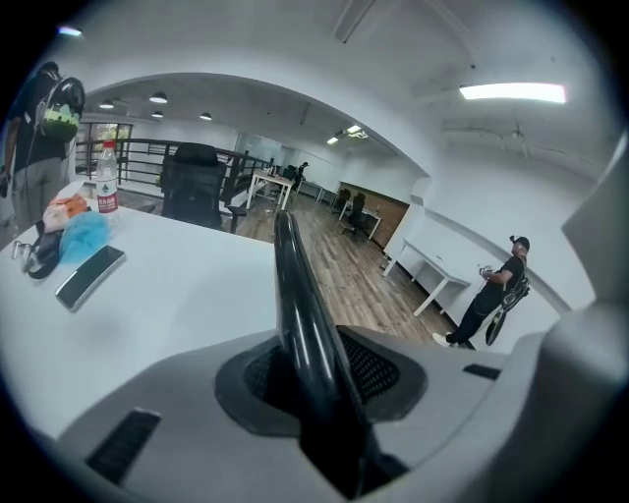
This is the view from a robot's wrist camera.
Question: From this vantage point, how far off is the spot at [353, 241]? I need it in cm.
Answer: ~370.6 cm

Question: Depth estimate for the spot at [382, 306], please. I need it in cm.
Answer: ~177.1 cm

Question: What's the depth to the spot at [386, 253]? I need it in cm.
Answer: ~366.4 cm

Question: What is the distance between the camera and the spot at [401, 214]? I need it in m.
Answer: ~3.518 m

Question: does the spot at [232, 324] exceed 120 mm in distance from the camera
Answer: Yes

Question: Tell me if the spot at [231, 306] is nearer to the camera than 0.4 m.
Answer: Yes

